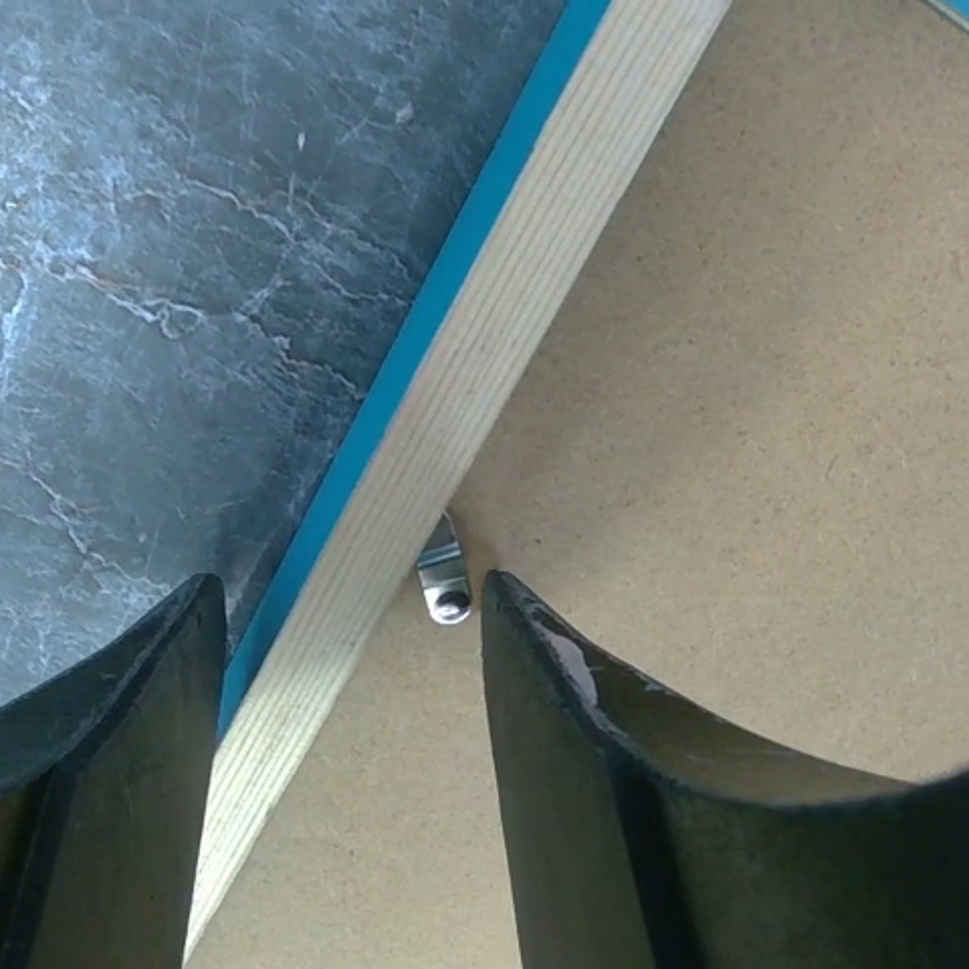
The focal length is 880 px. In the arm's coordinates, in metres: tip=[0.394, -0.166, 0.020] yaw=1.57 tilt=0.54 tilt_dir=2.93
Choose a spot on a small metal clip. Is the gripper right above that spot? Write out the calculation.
Small metal clip: at (445, 580)
Where the gripper would land: (349, 596)
Error right in the image ≈ 0.018 m
Error up in the image ≈ 0.000 m
Image right, in the arm's axes = (cos(yaw), sin(yaw)) = (cos(1.57), sin(1.57)) = (0.001, 1.000)
Image up, in the arm's axes = (-sin(yaw), cos(yaw)) = (-1.000, 0.001)
Move = error right × image right + error up × image up = 0.018 × (0.001, 1.000) + 0.000 × (-1.000, 0.001) = (0.000, 0.018) m
Target = tip + move = (0.394, -0.166) + (0.000, 0.018) = (0.394, -0.148) m
Distance to move = √(0.000² + 0.018²) = 0.018 m
Lined up (within 0.02 m)? 0.018 < 0.02, so yes
